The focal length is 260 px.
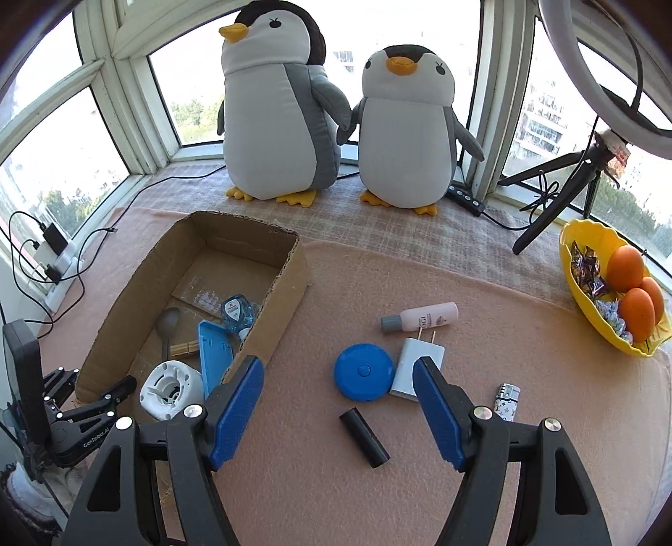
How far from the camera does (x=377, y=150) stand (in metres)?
0.268

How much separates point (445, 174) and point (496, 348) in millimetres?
203

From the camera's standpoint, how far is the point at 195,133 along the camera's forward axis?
18.20 inches

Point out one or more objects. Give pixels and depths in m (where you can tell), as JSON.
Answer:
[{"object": "blue clear dispenser", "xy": [237, 313]}, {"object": "patterned lighter", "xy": [508, 401], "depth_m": 0.177}, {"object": "cardboard box", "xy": [290, 290], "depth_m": 0.222}, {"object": "black cylinder", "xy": [364, 437], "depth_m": 0.175}, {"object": "yellow bowl", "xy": [588, 311]}, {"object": "blue round disc", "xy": [363, 372], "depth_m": 0.204}]

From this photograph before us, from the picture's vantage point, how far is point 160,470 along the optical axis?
0.499 feet

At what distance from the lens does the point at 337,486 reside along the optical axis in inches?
6.50

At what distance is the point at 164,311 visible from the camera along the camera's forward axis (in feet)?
0.836

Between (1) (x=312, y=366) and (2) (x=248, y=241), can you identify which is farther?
(2) (x=248, y=241)

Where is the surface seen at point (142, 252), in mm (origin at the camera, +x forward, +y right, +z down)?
(329, -314, -64)

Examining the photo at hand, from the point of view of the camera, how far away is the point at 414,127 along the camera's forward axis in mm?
227

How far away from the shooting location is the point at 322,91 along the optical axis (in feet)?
0.785

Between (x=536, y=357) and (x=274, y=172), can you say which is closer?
(x=536, y=357)

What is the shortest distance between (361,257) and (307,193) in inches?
5.38

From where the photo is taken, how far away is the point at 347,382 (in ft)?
0.659

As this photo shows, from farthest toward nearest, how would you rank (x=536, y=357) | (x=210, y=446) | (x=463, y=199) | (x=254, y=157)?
(x=463, y=199) > (x=254, y=157) > (x=536, y=357) > (x=210, y=446)

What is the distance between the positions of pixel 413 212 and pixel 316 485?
32.8 centimetres

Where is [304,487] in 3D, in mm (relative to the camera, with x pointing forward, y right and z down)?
(165, -27, 159)

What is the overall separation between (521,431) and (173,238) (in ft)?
1.113
